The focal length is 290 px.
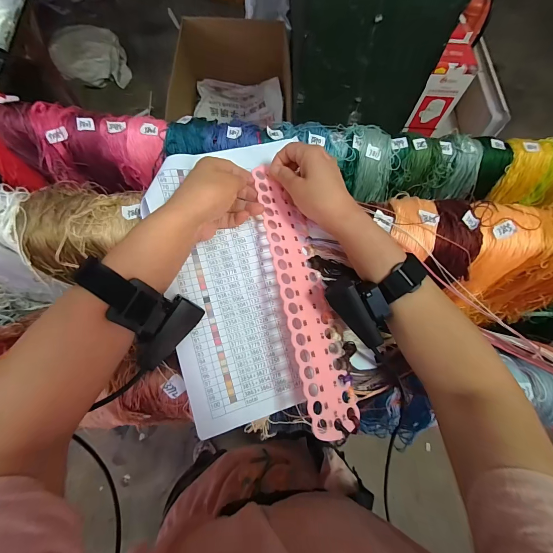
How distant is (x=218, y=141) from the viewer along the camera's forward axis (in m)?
0.46

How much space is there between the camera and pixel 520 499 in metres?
0.19

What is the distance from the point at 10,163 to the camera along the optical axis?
0.46m

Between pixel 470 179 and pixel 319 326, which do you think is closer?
pixel 319 326

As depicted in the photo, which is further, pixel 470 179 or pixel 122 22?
pixel 122 22

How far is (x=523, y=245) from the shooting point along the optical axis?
0.35 meters

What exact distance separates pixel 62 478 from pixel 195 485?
0.890ft

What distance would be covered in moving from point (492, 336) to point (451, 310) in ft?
0.58

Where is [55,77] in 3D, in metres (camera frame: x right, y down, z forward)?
(-0.930, -0.835, 1.223)

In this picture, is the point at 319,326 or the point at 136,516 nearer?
the point at 319,326

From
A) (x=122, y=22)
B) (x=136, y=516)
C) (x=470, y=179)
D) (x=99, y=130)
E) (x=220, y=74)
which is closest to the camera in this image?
(x=99, y=130)

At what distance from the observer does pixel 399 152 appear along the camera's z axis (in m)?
0.49

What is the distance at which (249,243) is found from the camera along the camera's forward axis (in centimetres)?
33.1

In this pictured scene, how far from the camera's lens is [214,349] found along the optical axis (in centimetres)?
31.3

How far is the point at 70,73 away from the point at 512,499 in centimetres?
221.8

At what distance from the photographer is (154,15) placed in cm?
182.1

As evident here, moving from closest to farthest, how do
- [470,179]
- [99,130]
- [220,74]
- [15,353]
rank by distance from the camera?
[15,353], [99,130], [470,179], [220,74]

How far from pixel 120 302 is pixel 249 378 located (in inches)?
6.25

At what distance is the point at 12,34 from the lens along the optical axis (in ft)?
3.16

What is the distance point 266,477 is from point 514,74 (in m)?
2.29

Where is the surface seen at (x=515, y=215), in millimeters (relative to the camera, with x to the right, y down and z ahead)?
(288, -74, 352)

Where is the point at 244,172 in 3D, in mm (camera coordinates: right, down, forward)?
(-37, -117, 328)

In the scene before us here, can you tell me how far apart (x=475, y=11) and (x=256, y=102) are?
0.87m
